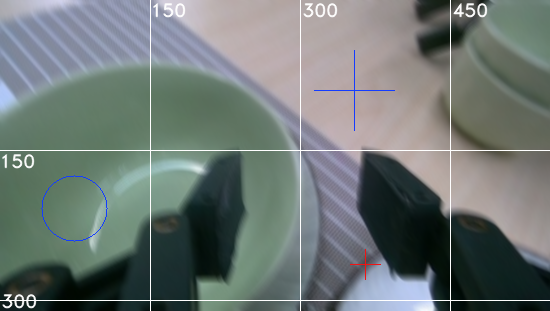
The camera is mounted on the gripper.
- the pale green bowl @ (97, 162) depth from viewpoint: 15 cm
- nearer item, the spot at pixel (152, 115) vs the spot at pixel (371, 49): the spot at pixel (152, 115)
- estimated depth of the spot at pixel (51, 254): 12 cm
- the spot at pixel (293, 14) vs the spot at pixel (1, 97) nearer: the spot at pixel (1, 97)
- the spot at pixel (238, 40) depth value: 28 cm
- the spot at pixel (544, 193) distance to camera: 23 cm
